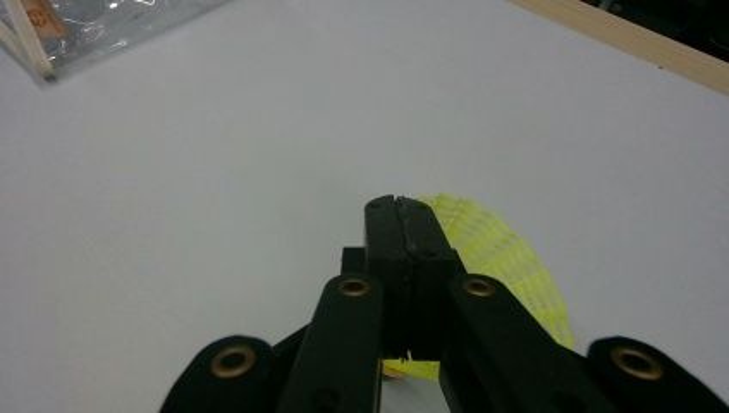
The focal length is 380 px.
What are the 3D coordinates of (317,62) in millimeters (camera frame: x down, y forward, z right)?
(-111, 288, -36)

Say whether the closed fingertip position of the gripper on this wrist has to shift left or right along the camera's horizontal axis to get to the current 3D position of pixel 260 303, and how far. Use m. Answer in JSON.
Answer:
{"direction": "left", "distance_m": 0.061}

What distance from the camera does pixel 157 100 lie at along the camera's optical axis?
10.35 inches

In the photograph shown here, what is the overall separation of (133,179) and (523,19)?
0.330 metres

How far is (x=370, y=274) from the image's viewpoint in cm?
8.4

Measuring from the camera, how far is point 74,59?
0.283m

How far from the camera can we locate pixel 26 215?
0.212 meters

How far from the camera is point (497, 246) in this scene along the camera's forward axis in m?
0.184

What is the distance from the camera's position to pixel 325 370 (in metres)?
0.053

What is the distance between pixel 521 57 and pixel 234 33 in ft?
0.765

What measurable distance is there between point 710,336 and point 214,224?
0.265 metres

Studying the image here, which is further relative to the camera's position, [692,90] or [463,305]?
[692,90]

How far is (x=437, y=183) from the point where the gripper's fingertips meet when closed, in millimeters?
125

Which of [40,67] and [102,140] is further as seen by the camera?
[40,67]

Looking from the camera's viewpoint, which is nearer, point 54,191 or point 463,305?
point 463,305

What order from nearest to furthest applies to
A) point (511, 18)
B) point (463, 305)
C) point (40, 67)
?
point (463, 305), point (40, 67), point (511, 18)

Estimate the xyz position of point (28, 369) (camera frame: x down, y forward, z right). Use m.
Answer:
(0.074, 0.170, -0.153)

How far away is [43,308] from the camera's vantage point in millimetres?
184

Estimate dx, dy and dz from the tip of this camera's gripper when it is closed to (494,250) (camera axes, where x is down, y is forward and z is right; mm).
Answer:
(15, 71, 55)

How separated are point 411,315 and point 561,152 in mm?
210

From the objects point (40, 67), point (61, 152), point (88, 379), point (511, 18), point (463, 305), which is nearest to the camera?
point (463, 305)

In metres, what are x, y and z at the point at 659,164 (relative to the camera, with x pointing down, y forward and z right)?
(-0.027, 0.242, 0.193)

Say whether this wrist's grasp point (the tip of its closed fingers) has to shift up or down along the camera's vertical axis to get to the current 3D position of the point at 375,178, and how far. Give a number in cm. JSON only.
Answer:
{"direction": "up", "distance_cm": 2.4}

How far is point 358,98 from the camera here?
0.879 feet

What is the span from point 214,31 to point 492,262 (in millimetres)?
282

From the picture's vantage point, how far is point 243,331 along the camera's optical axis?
0.181m

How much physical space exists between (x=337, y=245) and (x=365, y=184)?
4.4 centimetres
